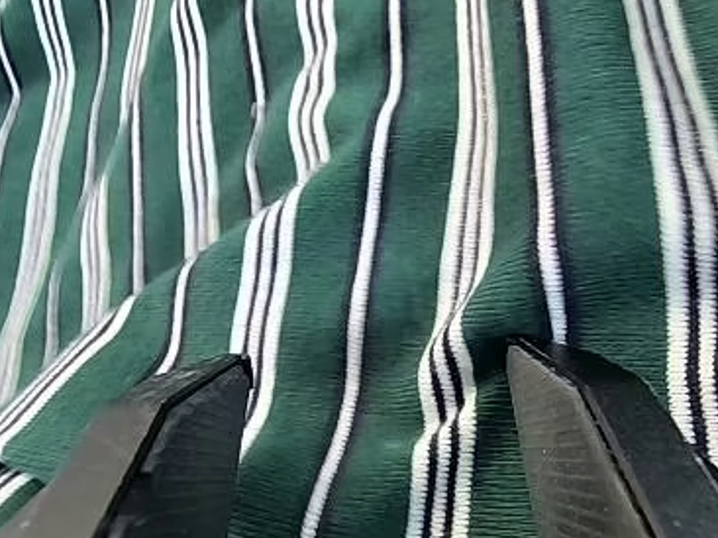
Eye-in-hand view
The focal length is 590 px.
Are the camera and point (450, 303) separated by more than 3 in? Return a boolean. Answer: True
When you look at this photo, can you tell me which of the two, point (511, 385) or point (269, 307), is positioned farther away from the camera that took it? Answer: Point (269, 307)
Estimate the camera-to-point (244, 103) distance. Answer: Approx. 6.9 in
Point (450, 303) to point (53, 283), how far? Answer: Approx. 5.8 in
